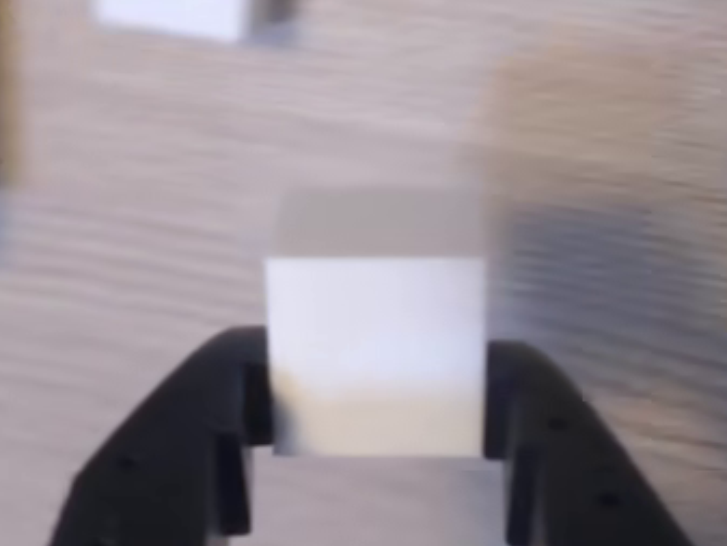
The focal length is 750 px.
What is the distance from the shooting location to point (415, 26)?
216 mm

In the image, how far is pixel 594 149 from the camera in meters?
0.210

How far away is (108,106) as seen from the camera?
0.228 metres

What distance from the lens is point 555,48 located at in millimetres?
211

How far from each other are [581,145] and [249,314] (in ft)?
0.349

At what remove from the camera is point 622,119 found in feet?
0.685

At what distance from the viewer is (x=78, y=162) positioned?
22.9 centimetres

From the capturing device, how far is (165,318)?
22.5cm

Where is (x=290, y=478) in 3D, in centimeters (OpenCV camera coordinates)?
(-2.2, 6.2, 22.2)

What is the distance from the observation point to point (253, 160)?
22.1cm

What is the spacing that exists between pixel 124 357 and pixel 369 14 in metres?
0.125

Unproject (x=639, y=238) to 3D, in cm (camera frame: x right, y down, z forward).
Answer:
(7.7, -1.0, 20.8)

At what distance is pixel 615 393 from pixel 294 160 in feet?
0.372

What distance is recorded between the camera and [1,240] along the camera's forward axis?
0.767ft

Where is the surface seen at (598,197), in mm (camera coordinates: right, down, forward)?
(66, -21, 210)

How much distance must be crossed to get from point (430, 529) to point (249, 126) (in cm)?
12.9

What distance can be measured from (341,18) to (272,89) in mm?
28

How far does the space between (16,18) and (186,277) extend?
9.3 centimetres
